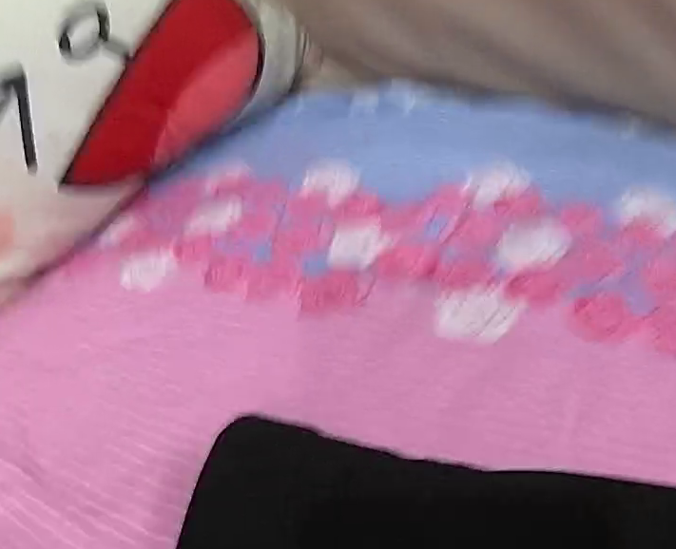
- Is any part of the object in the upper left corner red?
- Yes, it is.
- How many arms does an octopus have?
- Eight arms
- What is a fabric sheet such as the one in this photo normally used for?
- Covering a bed or other surface
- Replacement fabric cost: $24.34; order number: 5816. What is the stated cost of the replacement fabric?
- The replacement fabric costs $24.34.
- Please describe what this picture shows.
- The picture shows a pink and blue fabric with a band of pink and white flower-like shapes, a white item with a red, mouth-like shape at the upper left, and a plain black shape at the bottom.
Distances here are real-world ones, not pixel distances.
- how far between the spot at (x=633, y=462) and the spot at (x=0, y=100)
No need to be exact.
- 0.38 meters
